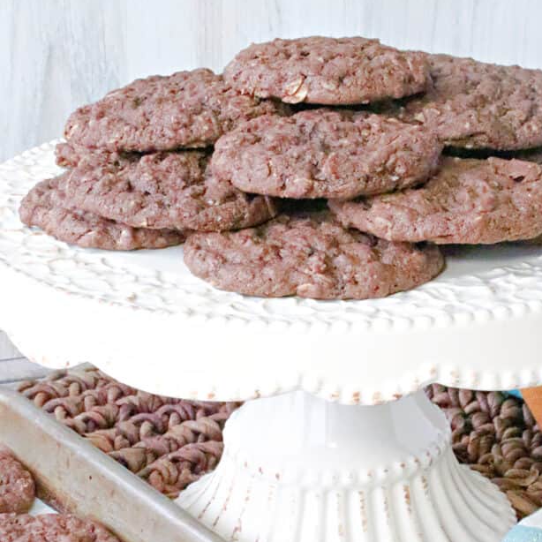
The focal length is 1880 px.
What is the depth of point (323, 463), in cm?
65.9
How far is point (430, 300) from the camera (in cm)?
57.1
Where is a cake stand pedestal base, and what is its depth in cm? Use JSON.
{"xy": [351, 495], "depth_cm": 66.0}
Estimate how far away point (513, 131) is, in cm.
59.5
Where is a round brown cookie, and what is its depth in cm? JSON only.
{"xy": [309, 260], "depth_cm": 57.4}
